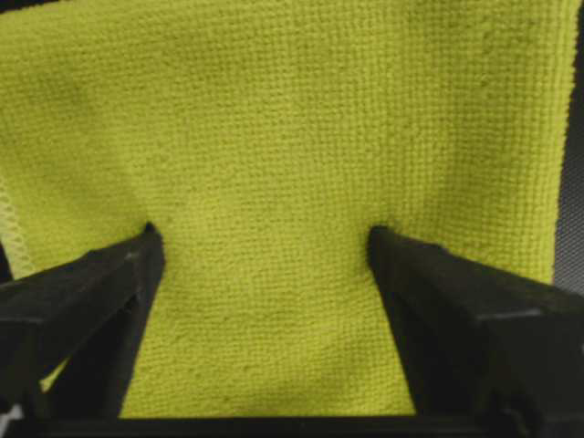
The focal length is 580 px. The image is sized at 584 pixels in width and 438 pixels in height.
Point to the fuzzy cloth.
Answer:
(275, 128)

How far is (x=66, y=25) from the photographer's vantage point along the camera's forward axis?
5.65 inches
